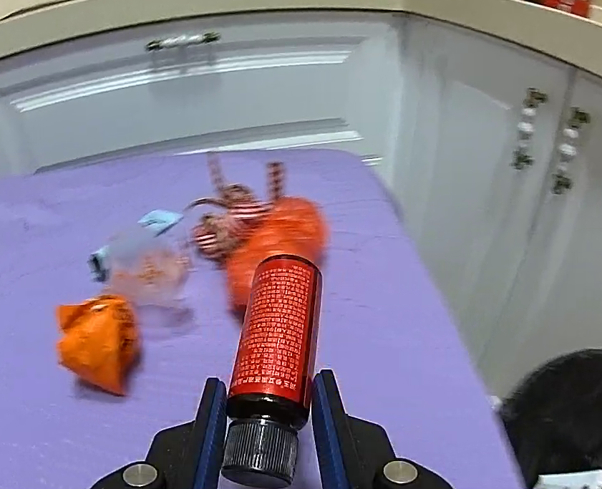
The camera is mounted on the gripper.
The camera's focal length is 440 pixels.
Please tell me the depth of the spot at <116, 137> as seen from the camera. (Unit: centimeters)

~71.5cm

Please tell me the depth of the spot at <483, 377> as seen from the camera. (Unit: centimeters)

~75.5cm

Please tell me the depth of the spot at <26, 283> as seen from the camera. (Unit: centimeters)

~26.5cm

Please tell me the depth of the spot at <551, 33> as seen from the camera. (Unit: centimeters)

~43.4cm

